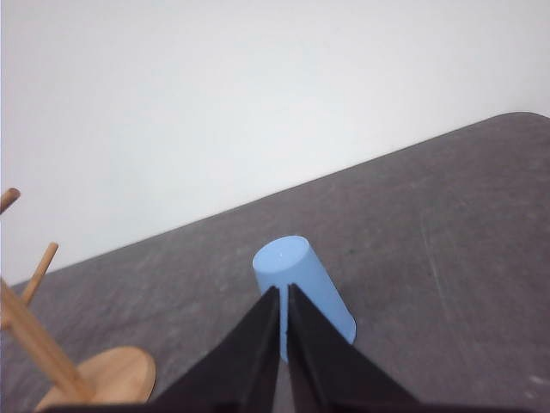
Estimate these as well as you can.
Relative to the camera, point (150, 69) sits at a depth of 27.3 inches.
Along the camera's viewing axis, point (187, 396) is 2.7 inches out.
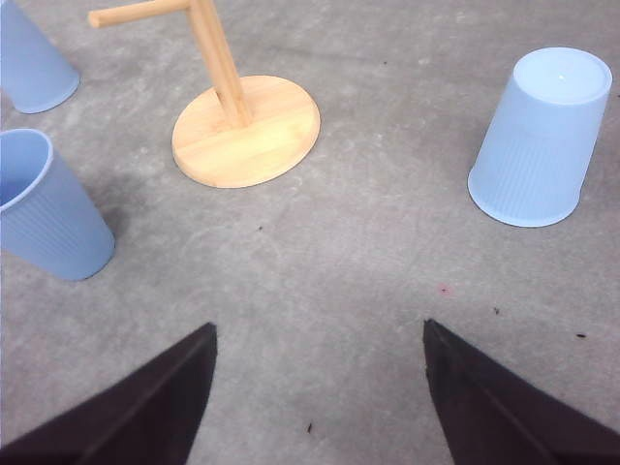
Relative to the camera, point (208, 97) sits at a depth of 18.3 inches.
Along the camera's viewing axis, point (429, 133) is 16.1 inches out.
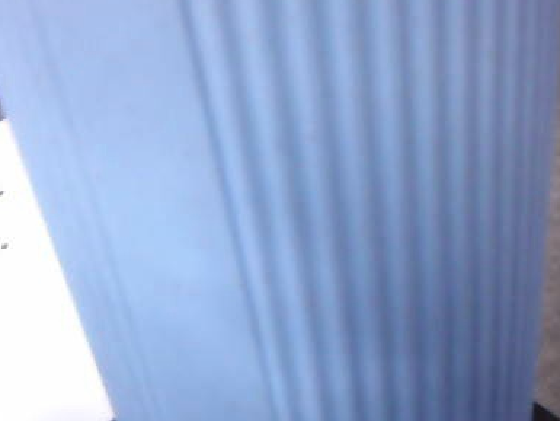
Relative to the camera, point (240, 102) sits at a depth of 2.4 inches.
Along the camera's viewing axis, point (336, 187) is 2.5 inches out.
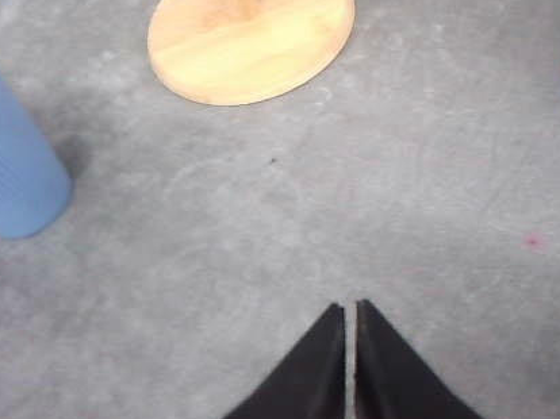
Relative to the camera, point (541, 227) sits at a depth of 12.1 inches.
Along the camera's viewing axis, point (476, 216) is 12.6 inches out.
